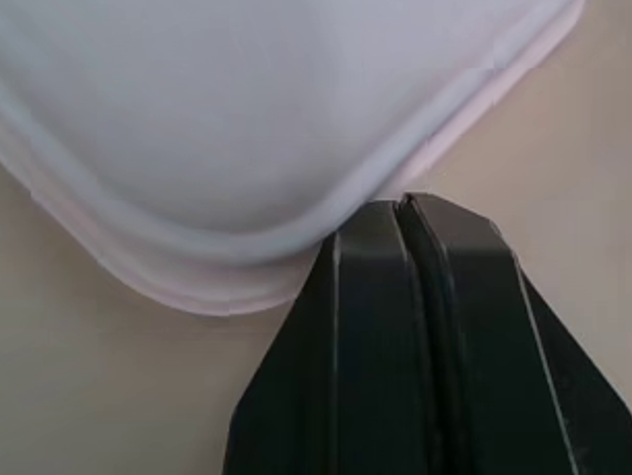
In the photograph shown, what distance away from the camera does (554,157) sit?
0.338 feet

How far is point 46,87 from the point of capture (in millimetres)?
87

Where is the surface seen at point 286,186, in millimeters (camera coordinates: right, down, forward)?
(-3, -5, 87)

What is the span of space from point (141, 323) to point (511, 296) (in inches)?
1.61

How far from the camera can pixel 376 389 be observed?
0.061 metres

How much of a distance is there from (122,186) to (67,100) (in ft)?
0.038

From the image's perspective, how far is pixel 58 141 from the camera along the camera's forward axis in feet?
0.280

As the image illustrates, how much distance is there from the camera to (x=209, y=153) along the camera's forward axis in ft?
0.286

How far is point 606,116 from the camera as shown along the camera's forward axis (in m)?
0.106

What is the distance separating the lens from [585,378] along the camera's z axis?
0.064m

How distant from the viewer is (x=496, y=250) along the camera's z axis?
0.073 meters

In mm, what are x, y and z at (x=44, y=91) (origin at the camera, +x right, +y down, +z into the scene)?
(-29, -16, 86)

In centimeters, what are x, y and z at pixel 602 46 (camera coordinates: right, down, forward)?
(4.0, -2.6, 10.9)

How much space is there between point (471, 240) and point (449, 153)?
0.027 metres

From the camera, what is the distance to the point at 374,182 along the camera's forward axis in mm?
88

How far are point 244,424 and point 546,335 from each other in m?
0.025

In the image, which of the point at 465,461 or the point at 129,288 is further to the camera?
the point at 129,288

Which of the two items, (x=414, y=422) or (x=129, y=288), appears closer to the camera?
(x=414, y=422)

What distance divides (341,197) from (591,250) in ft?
0.115
